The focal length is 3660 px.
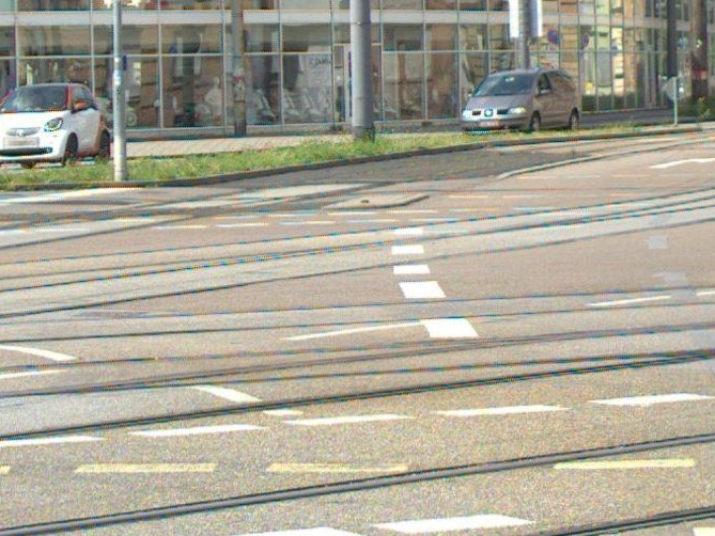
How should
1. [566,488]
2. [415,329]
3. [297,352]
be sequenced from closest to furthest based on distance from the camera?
[566,488] → [297,352] → [415,329]

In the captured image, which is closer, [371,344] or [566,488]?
[566,488]

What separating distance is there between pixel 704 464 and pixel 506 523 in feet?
5.97

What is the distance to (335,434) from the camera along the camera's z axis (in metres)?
14.6

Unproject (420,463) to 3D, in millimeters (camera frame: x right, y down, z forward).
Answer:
(226, 703, 13306)

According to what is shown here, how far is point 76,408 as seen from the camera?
51.7 ft

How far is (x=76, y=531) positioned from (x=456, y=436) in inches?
119

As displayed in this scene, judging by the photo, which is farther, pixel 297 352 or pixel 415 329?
pixel 415 329

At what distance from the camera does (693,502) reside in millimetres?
12009

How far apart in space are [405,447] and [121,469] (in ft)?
3.92

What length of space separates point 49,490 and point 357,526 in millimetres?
1541

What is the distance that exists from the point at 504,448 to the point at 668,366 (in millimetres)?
3864

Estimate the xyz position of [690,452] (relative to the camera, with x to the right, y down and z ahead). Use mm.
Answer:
(1243, 684, 13759)

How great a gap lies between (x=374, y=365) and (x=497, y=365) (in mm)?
608

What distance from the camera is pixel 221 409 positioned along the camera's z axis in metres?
15.5

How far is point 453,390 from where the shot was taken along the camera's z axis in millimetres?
16405

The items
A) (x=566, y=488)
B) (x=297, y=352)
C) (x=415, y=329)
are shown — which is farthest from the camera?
(x=415, y=329)

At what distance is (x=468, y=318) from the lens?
20856mm

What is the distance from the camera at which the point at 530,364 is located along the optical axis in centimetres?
1779

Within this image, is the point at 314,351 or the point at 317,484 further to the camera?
the point at 314,351

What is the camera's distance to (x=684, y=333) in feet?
64.8

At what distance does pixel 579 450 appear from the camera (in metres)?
13.7

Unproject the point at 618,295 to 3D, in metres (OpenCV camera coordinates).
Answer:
(1.63, 0.17, 22.94)
